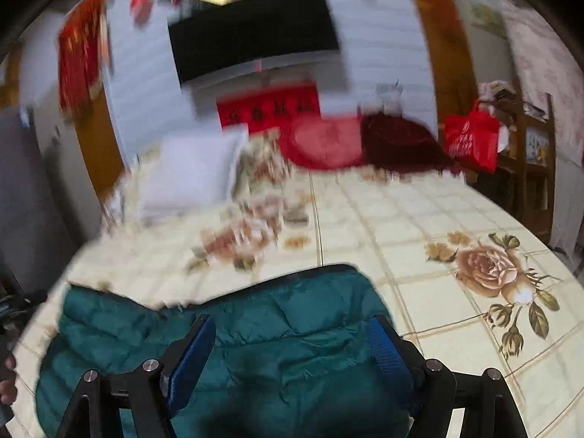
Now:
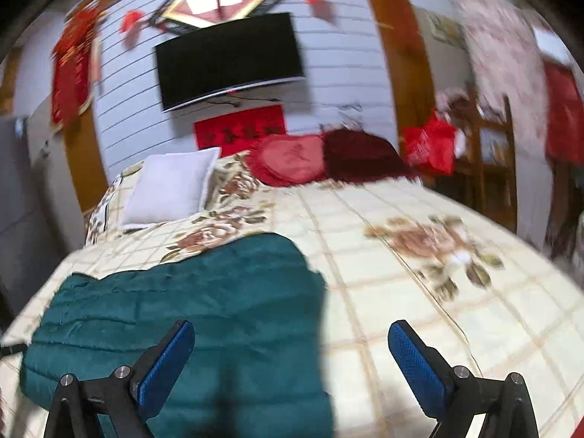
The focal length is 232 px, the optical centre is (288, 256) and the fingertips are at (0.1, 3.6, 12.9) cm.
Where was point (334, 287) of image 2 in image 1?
[405, 333]
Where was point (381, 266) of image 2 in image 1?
[452, 304]
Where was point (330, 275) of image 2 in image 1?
[399, 317]
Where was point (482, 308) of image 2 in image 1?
[540, 364]
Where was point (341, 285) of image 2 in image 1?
[412, 331]
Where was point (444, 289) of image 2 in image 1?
[510, 339]
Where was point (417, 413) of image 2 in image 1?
out of view
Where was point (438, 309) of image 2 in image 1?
[504, 367]
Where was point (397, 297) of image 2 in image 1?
[468, 348]
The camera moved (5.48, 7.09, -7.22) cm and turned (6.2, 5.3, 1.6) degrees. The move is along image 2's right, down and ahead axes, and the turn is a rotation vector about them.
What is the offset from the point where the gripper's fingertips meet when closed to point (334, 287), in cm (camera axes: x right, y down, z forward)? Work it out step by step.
Match in image 1: (405, 333)
Lens distortion: too large to triangulate
Depth ≈ 30.6 cm
Right of the camera ≈ 6.3 cm
Down from the camera ≈ 4.2 cm
From the fingertips = (right, down, depth) − fingertips = (6.3, 4.2, 30.6) − (0.1, 3.6, 12.9) = (6.2, 0.6, 17.7) cm
Is that point where the fingertips would close? no
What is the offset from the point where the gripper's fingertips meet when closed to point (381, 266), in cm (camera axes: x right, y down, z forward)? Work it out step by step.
Match in image 1: (452, 304)
Lens distortion: too large to triangulate
Depth ≈ 33.1 cm
Right of the camera ≈ 14.1 cm
Down from the camera ≈ 1.5 cm
From the fingertips = (right, down, depth) − fingertips = (14.1, 1.5, 33.1) − (0.1, 3.6, 12.9) = (14.0, -2.1, 20.2) cm
Is that point where the fingertips would close? no
